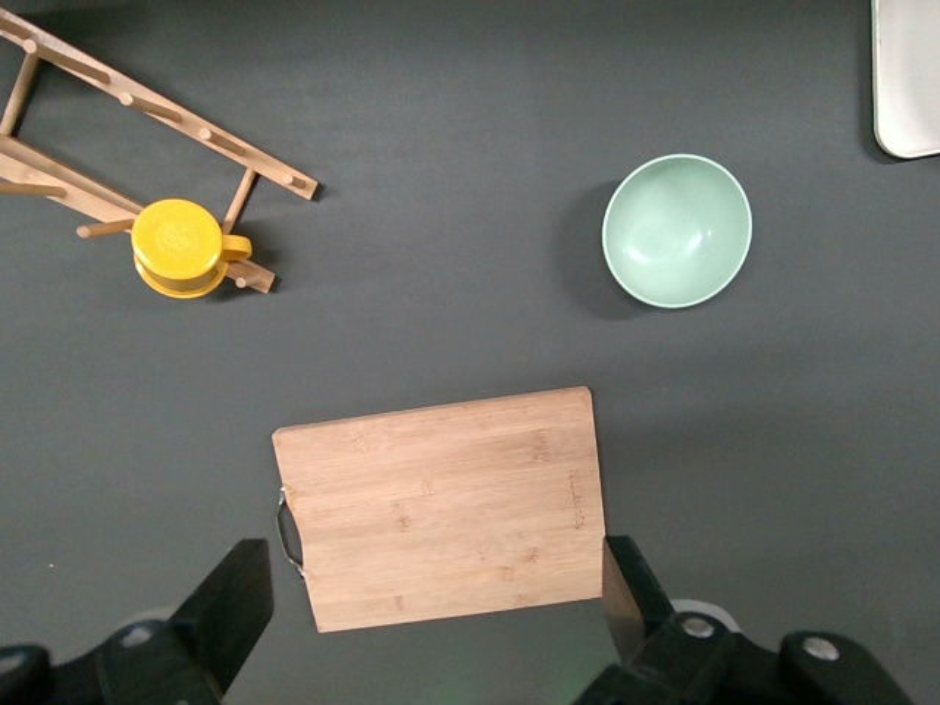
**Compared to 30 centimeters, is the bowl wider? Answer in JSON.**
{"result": false}

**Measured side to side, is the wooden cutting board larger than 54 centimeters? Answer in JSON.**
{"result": false}

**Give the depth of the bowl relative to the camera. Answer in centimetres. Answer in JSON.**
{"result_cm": 55.0}

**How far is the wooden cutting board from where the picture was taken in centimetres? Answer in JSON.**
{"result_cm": 60.7}

